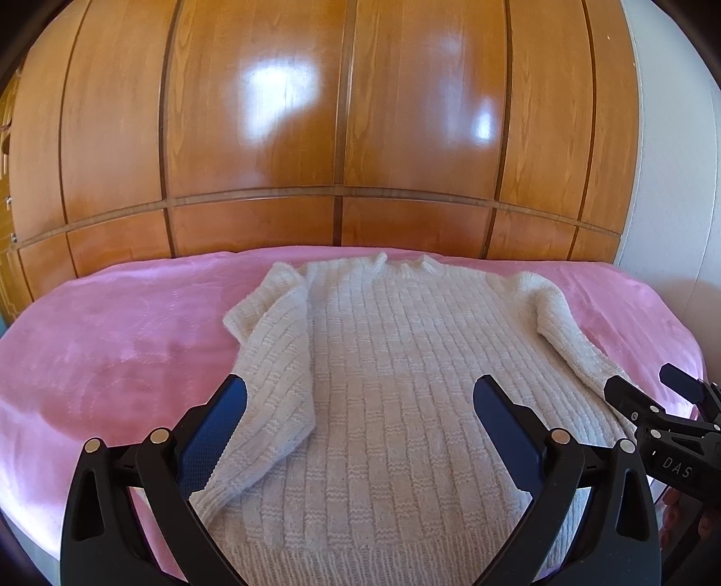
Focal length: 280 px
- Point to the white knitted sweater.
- [397, 360]
